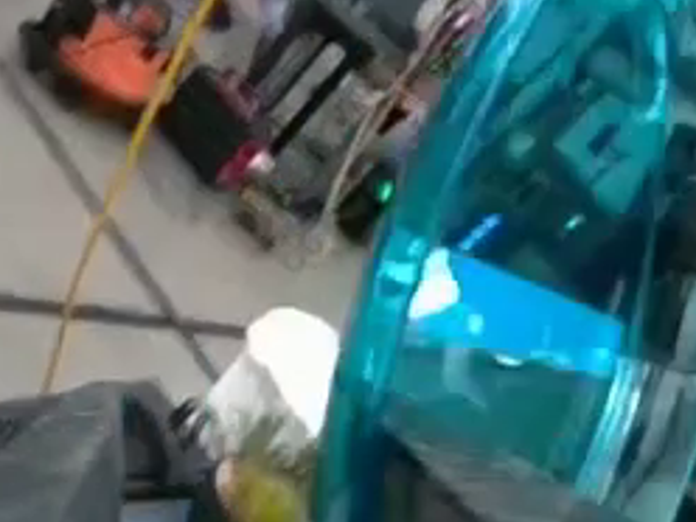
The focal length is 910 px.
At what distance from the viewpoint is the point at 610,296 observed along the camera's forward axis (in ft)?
0.59

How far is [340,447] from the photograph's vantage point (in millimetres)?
98

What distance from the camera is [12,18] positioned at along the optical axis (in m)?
3.75

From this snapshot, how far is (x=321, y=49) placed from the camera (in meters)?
4.45

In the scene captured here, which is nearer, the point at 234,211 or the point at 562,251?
the point at 562,251

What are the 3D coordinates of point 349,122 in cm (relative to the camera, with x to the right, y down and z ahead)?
(-1.4, -70.6, 474.0)

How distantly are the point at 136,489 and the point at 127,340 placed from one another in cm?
210.1

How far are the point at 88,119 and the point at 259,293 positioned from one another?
3.568 feet

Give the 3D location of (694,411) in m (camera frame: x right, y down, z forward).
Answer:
(0.069, 0.031, 0.202)

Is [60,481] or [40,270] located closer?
[60,481]

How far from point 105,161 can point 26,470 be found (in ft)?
12.07

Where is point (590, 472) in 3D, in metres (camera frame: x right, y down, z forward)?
(0.042, 0.038, 0.175)

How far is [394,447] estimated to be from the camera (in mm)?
93

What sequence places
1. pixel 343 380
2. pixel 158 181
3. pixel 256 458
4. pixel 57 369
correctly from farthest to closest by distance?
pixel 158 181 > pixel 57 369 > pixel 256 458 > pixel 343 380

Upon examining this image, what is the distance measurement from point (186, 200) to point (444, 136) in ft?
12.68

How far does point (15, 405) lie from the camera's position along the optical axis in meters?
1.05

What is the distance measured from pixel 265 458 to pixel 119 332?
83.20 inches

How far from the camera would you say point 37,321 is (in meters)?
2.37

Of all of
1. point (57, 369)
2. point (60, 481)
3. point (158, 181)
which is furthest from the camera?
point (158, 181)

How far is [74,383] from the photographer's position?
2293mm

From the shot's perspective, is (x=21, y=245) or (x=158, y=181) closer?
(x=21, y=245)

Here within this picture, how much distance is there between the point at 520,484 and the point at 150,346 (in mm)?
2742

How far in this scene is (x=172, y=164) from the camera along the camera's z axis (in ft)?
13.48
